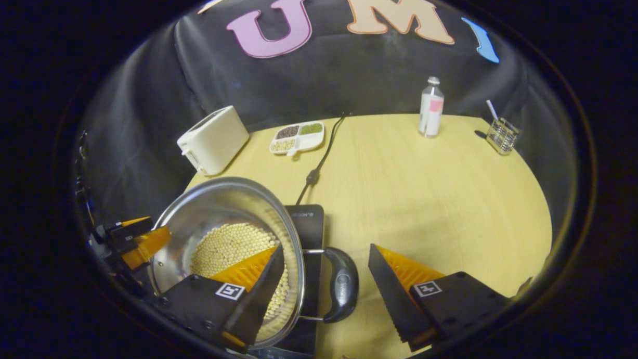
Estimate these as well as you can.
Which of these is closer to the viewer: the spot at pixel x=193, y=141 or the spot at pixel x=191, y=124? -> The spot at pixel x=193, y=141
Please report the distance between the lens and the spot at pixel x=297, y=60. (Unit: mm) No need to be exact. Spell it out. -> Three hundred eighty-four millimetres
depth of the spot at pixel x=228, y=110
(Unit: mm) No need to be exact. Spell it out. -> Four hundred five millimetres
If I'm looking through this camera, how far away is the spot at pixel x=293, y=195? (Unit: mm) No need to be exact. Spell it out. -> Three hundred thirty millimetres
What's the z-distance of the spot at pixel x=319, y=88 from the camera? (Unit: mm) No need to be exact. Spell it out. -> Four hundred sixty-nine millimetres
Need depth of the spot at pixel x=221, y=181 from the camera. (Unit: mm) No need to be exact. Spell it out. -> Two hundred eight millimetres
So how far is the spot at pixel x=319, y=88 from the spot at pixel x=293, y=195? (Unit: mm) No need to be exact. Spell it out. -> Four hundred millimetres
